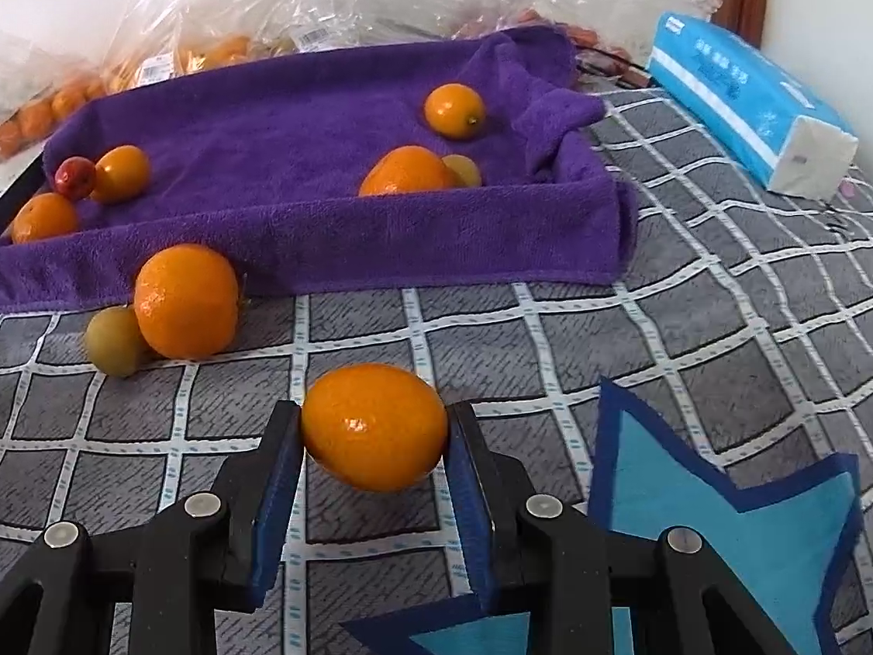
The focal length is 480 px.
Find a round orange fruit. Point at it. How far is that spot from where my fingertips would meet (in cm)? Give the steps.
Where the fingertips would meet: at (378, 426), depth ≈ 12.9 cm
Round orange fruit: at (370, 422), depth ≈ 10.1 cm
Forward = object depth - fingertip depth = 10.1 - 12.9 = -2.8 cm
Right of the fingertips ≈ -0.2 cm
Down from the fingertips ≈ -0.9 cm
Total distance = sqrt(forward^2 + right^2 + down^2) = sqrt((-2.8)^2 + (-0.2)^2 + (-0.9)^2) = 2.9 cm
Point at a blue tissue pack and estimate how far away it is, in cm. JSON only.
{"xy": [715, 71], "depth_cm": 22.3}
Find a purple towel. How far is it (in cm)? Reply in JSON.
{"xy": [263, 152], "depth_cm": 27.3}
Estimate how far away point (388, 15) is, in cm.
33.4
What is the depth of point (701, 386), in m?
0.132
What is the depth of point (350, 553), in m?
0.112
